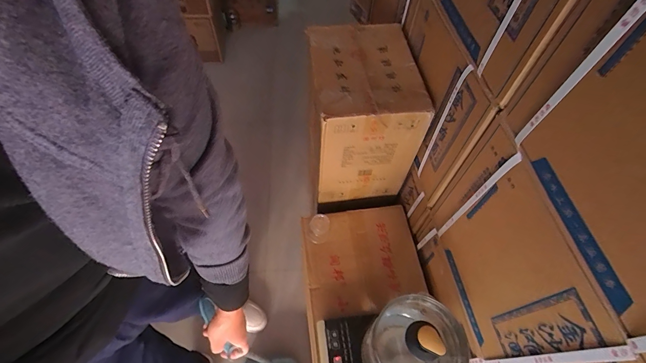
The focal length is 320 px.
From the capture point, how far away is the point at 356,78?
0.67 meters

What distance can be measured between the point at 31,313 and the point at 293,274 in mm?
1028

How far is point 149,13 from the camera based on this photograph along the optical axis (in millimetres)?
173

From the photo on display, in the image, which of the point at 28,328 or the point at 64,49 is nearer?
the point at 64,49

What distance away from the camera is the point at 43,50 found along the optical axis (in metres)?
0.14

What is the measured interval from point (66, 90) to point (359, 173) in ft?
2.20

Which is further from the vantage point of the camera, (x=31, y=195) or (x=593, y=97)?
(x=593, y=97)

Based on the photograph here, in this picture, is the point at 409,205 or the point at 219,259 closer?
the point at 219,259

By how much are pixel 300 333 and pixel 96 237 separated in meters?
1.03

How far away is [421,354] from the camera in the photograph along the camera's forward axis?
1.615 ft

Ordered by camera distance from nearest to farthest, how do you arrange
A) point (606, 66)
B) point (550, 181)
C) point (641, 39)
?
point (641, 39) < point (606, 66) < point (550, 181)

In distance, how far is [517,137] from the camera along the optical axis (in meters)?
0.42

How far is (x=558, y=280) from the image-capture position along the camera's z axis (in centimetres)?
37.9

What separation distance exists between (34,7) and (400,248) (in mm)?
799

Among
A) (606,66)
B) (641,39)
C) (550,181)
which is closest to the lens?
(641,39)

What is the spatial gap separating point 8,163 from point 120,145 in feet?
0.20

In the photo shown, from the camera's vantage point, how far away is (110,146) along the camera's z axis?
16.1 centimetres

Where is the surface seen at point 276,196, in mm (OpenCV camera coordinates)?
(-218, 71, 1490)

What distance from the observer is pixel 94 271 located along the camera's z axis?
313mm

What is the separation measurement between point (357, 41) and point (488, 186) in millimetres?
473

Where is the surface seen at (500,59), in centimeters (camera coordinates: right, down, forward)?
(24.3, -16.7, 43.4)

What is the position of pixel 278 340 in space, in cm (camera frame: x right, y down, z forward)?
(-15.3, 54.8, 109.1)

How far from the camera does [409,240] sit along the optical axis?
32.72 inches
